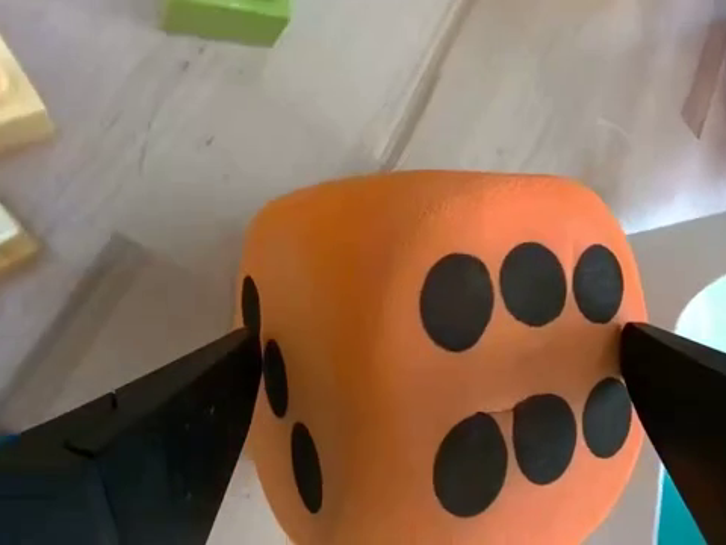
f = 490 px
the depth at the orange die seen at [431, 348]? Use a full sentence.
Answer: Along the camera's viewing axis, the orange die seen at [431, 348] is 0.080 m out.
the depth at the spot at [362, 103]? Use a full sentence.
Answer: Along the camera's viewing axis, the spot at [362, 103] is 0.168 m out.
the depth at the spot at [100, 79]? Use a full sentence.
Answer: Along the camera's viewing axis, the spot at [100, 79] is 0.133 m out.
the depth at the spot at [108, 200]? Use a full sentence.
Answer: Along the camera's viewing axis, the spot at [108, 200] is 0.133 m out.
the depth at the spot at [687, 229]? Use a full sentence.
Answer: Along the camera's viewing axis, the spot at [687, 229] is 0.163 m out.
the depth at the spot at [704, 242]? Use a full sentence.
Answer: Along the camera's viewing axis, the spot at [704, 242] is 0.150 m out.
